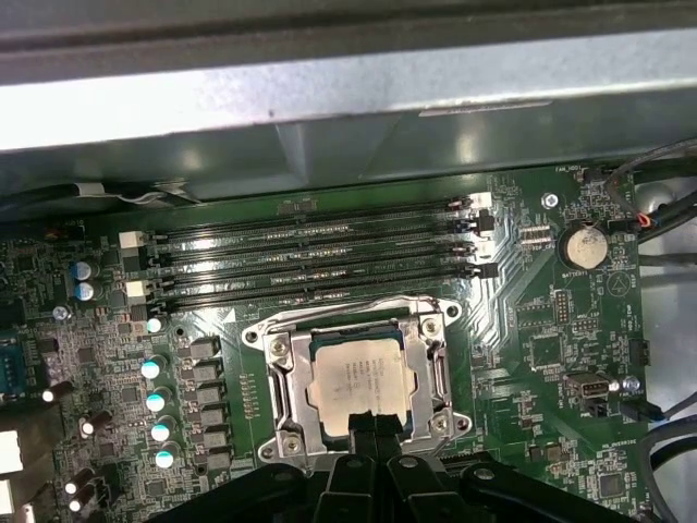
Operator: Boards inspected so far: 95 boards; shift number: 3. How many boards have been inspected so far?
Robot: So far, 95 boards have been inspected.
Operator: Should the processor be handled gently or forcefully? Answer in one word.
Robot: Gently
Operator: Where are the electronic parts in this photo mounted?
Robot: They are mounted on a green circuit board inside a metal case.
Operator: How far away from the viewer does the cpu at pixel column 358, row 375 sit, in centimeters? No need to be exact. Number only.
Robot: 20
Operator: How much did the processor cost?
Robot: Can't tell from the photo.
